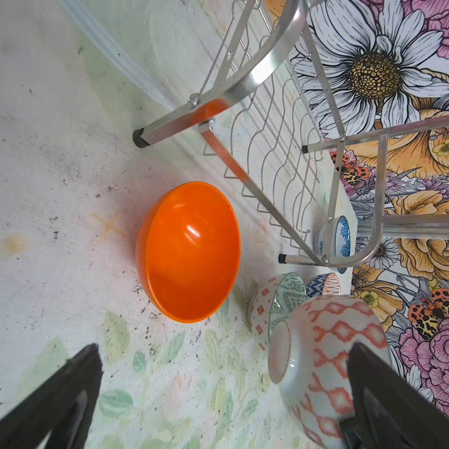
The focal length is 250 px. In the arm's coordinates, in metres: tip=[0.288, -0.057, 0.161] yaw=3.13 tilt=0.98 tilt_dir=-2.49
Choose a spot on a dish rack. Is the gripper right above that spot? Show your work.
Dish rack: at (271, 145)
Going straight down, the gripper lands at: (70, 296)
Offset right in the picture ≈ 0.299 m
Offset up in the picture ≈ 0.184 m
Picture right, in the arm's axes = (cos(yaw), sin(yaw)) = (cos(3.13), sin(3.13)) = (-1.000, 0.012)
Picture up, in the arm's axes = (-sin(yaw), cos(yaw)) = (-0.012, -1.000)
Move = offset right · picture right + offset up · picture up = 0.299 · (-1.000, 0.012) + 0.184 · (-0.012, -1.000) = (-0.301, -0.180) m
Goal = tip + move = (0.288, -0.057) + (-0.301, -0.180) = (-0.013, -0.237) m
Length of the move = √((-0.301)² + (-0.180)²) = 0.351 m
Lined up (within 0.02 m)? 0.351 ≥ 0.02, so no
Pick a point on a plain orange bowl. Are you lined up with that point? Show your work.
Plain orange bowl: at (188, 236)
Going straight down, the gripper lands at: (70, 296)
Offset right in the picture ≈ 0.101 m
Offset up in the picture ≈ 0.042 m
Picture right, in the arm's axes = (cos(yaw), sin(yaw)) = (cos(3.13), sin(3.13)) = (-1.000, 0.012)
Picture up, in the arm's axes = (-sin(yaw), cos(yaw)) = (-0.012, -1.000)
Move = offset right · picture right + offset up · picture up = 0.101 · (-1.000, 0.012) + 0.042 · (-0.012, -1.000) = (-0.102, -0.041) m
Goal = tip + move = (0.288, -0.057) + (-0.102, -0.041) = (0.186, -0.098) m
Length of the move = √((-0.102)² + (-0.041)²) = 0.110 m
Lined up (within 0.02 m)? 0.110 ≥ 0.02, so no
